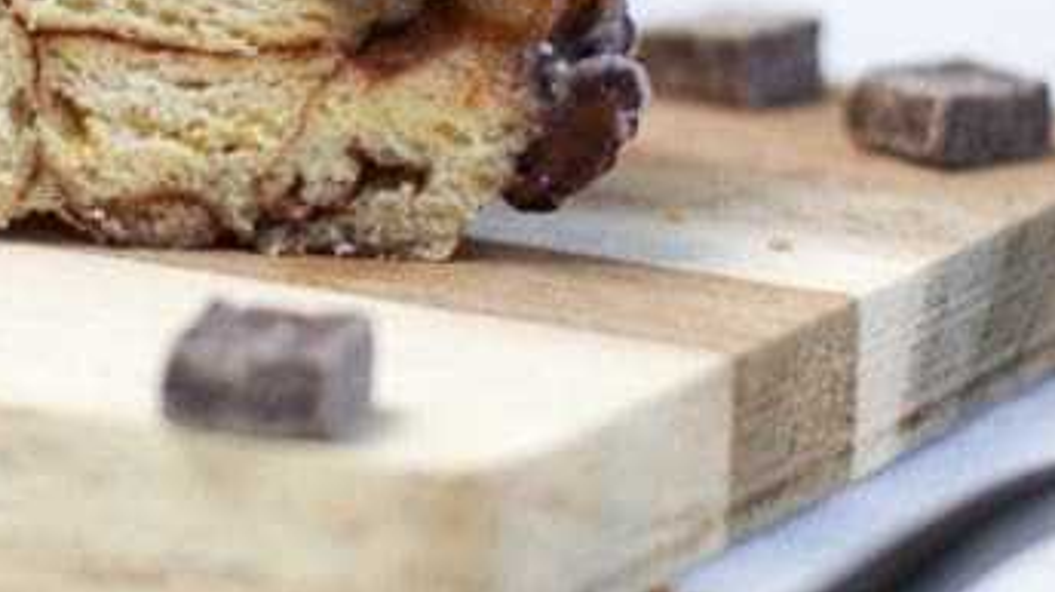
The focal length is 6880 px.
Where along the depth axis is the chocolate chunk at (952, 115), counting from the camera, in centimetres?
That's 75.0 cm.
